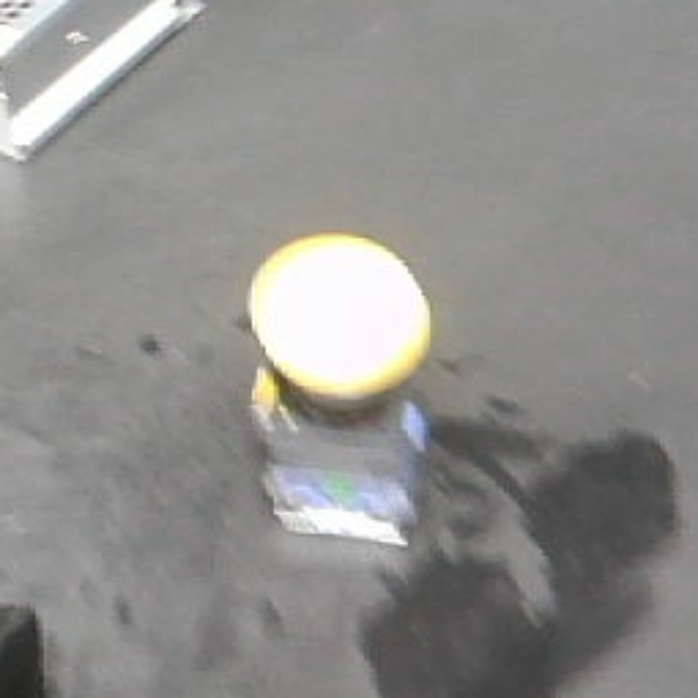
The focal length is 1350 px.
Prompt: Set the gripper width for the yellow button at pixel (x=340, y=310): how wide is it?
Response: 3.9 cm

